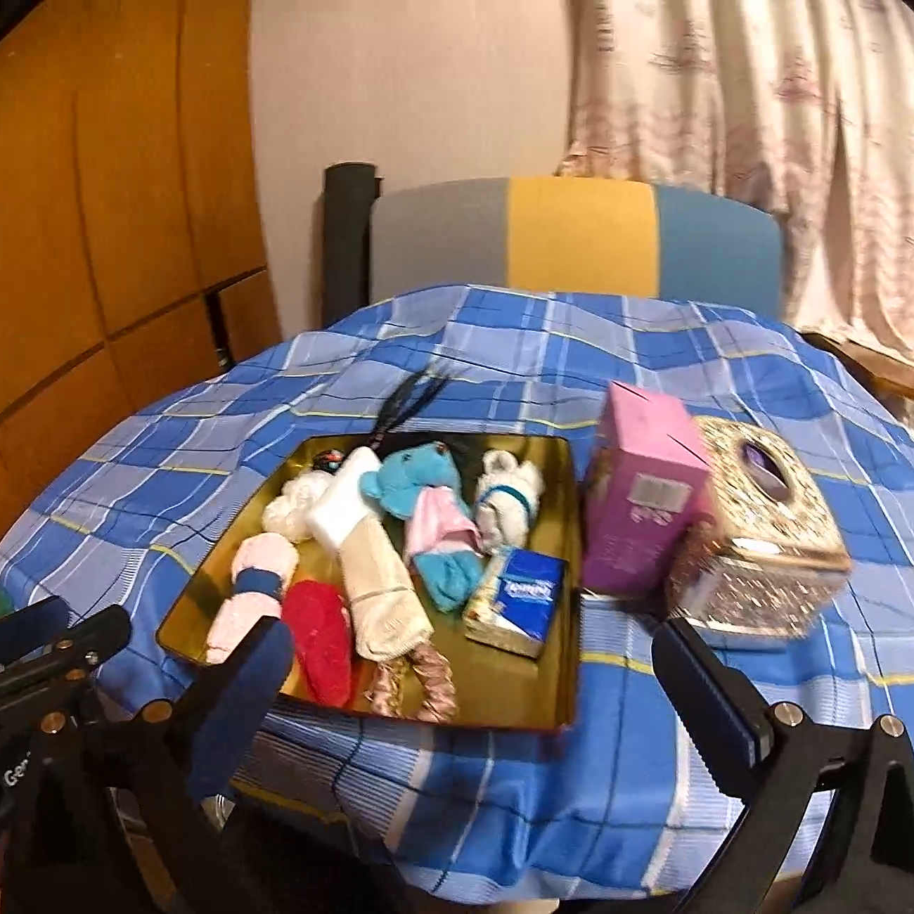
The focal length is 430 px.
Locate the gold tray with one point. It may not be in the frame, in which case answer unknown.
x=572, y=562
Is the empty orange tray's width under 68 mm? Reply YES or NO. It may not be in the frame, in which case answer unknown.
unknown
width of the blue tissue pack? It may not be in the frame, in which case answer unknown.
About 53 mm.
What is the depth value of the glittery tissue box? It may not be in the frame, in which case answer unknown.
About 210 mm.
